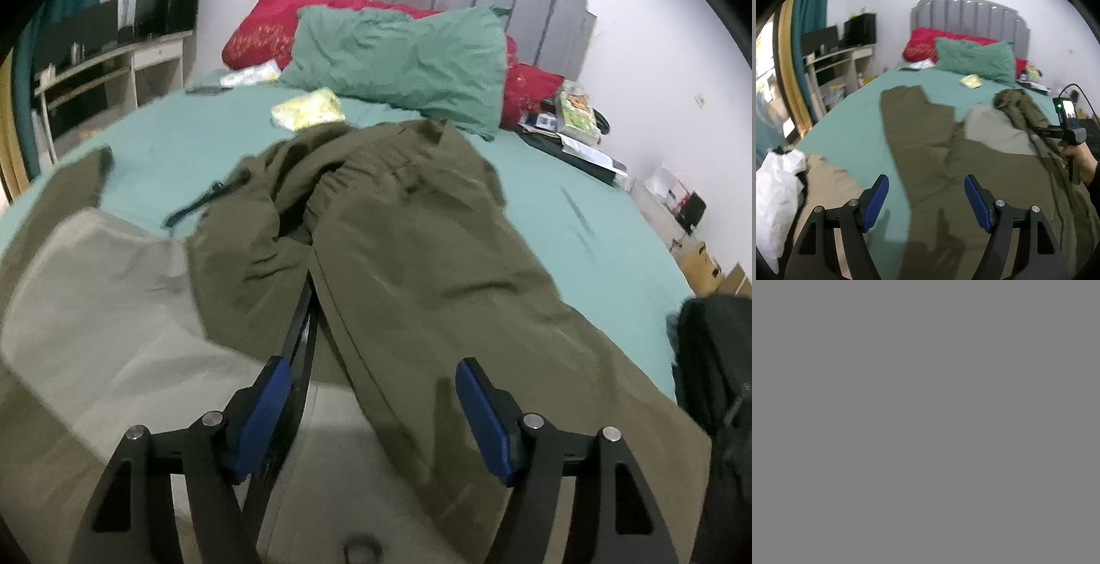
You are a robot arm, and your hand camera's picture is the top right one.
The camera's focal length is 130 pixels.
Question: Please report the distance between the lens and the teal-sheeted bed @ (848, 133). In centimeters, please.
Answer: 32.7

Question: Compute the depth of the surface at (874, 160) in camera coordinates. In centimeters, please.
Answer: 26.5

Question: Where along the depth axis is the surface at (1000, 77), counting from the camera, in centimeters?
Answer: 73.5

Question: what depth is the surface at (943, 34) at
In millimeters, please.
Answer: 950

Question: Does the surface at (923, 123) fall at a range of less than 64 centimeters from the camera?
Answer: Yes.

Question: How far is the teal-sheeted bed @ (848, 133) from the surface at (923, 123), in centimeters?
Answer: 21.1

